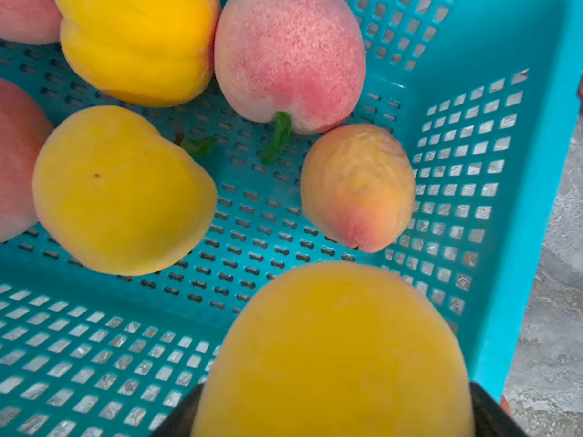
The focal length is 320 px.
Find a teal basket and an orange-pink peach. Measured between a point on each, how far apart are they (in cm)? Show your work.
Teal basket: at (46, 359), depth ≈ 15.4 cm
Orange-pink peach: at (358, 174), depth ≈ 16.2 cm
Difference across the image ≈ 17.3 cm
Depth difference = 16.2 − 15.4 = 0.8 cm
Total distance = √(difference across the image² + depth difference²) = √(17.3² + 0.8²) = 17.3 cm
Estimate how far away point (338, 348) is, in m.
0.074
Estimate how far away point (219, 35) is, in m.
0.156
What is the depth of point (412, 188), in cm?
17.6
